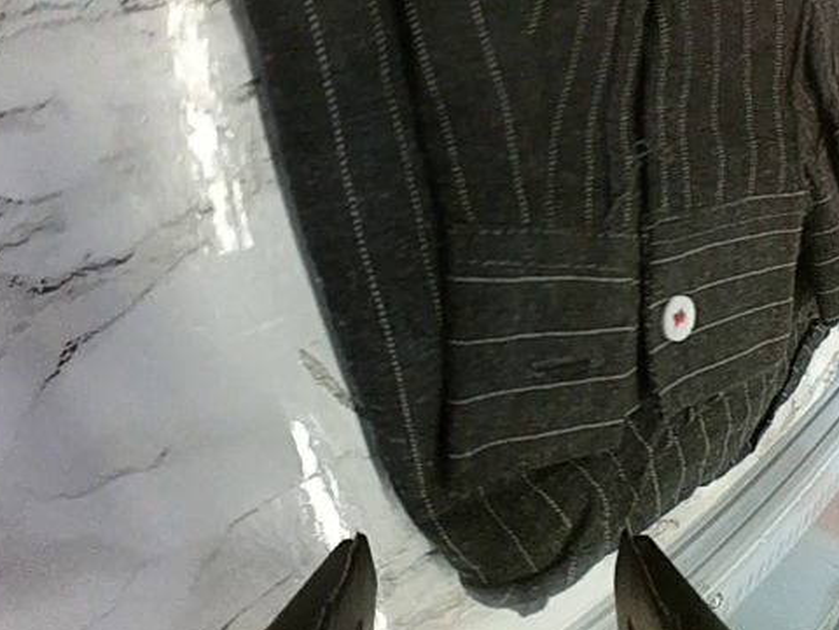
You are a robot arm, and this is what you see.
Operator: gripper left or right of the white button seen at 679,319? Answer in JSON.
Robot: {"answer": "left"}
Operator: Would the gripper need to travel left to come in line with the striped cloth seen at 577,65, which stays still? Answer in JSON.
Robot: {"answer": false}
Operator: Measured from the white button, is the striped cloth seen at 577,65 up or down in the camera frame? Answer in JSON.
Robot: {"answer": "up"}
